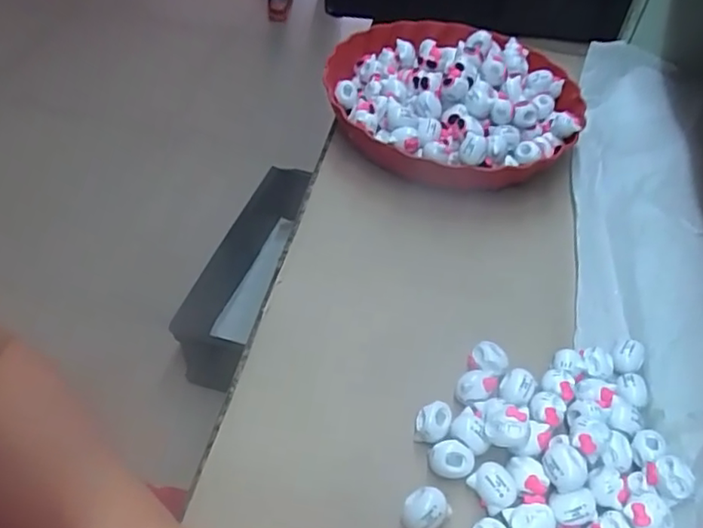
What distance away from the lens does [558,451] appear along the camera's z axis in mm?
328

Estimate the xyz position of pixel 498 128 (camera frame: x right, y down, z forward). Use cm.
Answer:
(12.7, -11.6, 50.6)

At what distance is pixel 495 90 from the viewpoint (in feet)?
1.686

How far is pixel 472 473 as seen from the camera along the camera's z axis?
0.338 meters

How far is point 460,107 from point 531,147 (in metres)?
0.068

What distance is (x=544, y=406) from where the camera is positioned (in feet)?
1.176

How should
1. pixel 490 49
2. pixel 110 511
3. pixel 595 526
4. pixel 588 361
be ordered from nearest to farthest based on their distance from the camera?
pixel 110 511
pixel 595 526
pixel 588 361
pixel 490 49

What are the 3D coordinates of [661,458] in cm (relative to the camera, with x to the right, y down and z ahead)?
(18.1, 11.3, 33.3)

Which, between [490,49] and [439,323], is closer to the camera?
[439,323]

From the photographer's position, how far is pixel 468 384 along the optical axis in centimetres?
37.2

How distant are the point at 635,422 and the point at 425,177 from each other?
257mm

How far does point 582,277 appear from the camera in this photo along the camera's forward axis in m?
0.465

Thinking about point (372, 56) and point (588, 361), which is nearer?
point (588, 361)

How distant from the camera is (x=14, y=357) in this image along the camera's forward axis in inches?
13.39

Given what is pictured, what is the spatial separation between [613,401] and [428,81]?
30.6 centimetres

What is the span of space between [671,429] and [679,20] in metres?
0.455

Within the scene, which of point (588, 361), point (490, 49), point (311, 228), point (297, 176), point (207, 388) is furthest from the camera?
point (297, 176)

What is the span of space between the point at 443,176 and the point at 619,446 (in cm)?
25.4

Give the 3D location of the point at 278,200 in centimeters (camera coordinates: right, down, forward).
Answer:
(-16.0, -14.2, 135.5)

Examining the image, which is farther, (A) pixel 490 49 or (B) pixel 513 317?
(A) pixel 490 49

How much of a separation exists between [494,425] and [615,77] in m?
0.460

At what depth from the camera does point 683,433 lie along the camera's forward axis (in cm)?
35.3

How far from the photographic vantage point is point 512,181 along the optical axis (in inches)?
19.60
